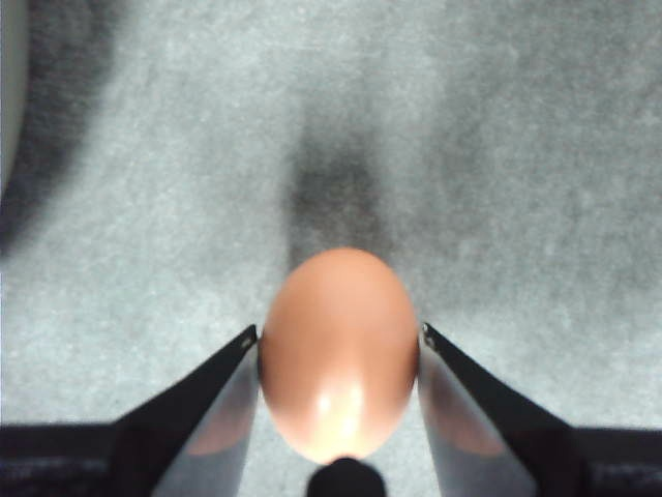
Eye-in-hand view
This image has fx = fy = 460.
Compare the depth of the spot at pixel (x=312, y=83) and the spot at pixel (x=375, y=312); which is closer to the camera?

The spot at pixel (x=375, y=312).

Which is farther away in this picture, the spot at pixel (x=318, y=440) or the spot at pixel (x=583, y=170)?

The spot at pixel (x=583, y=170).

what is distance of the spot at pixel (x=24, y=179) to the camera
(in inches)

6.0 inches.

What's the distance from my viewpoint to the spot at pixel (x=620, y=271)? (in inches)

5.5 inches.

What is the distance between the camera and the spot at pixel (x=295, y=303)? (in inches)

4.5 inches.

